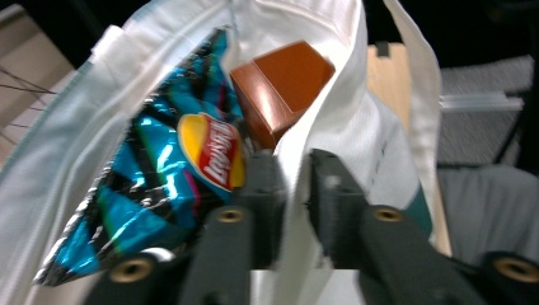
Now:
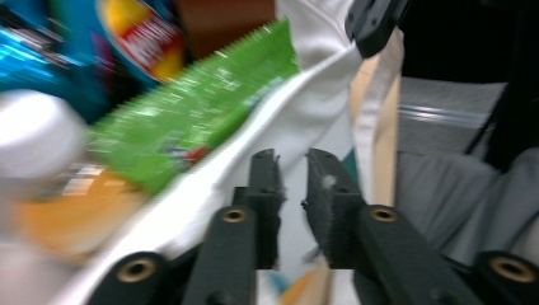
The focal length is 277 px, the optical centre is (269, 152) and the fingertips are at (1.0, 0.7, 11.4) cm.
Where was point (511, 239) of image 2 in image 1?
out of view
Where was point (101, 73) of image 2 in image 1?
[195, 205]
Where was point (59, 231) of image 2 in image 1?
out of view
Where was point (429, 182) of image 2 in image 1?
[476, 202]
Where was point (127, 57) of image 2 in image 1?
[211, 182]
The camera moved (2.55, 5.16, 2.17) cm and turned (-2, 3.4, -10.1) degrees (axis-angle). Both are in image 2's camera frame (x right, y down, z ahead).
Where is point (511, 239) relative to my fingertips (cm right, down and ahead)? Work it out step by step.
Match in image 1: out of view, so can't triangulate
Depth by eye ≈ 23.6 cm
Right of the camera ≈ 20.9 cm
Down from the camera ≈ 7.5 cm
Offset = (right, down, depth) − fingertips = (20.9, 7.5, 23.6) − (1.0, 0.7, 11.4) = (19.9, 6.8, 12.2) cm
Between the fingers? no
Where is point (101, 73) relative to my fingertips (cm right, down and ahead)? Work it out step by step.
Match in image 1: (195, 205)
Lens distortion: small
Corrected for the turn = (195, 205) rotated by (2, -3.4, 10.1) degrees = (170, 181)
Disparity in y = 181 − 73 = 108 px
Pixels from centre = 181 − 152 = 29 px
Depth = (focal length × move down − pixels from centre × move ahead) ÷ disparity = (277 × 5.16 − 29 × 2.17) ÷ 108 = (1429.32 − 62.93) ÷ 108 = 1366.39 ÷ 108 = 12.7 cm
Right of the camera = (x − centre x) × depth ÷ focal length = (101 − 269) × 12.7 ÷ 277 = -7.7 cm
Down from the camera = (y − centre y) × depth ÷ focal length = (73 − 152) × 12.7 ÷ 277 = -3.6 cm
Offset = (right, down, depth) − fingertips = (-7.7, -3.6, 12.7) − (1.0, 0.7, 11.4) = (-8.7, -4.3, 1.3) cm
Between the fingers? no
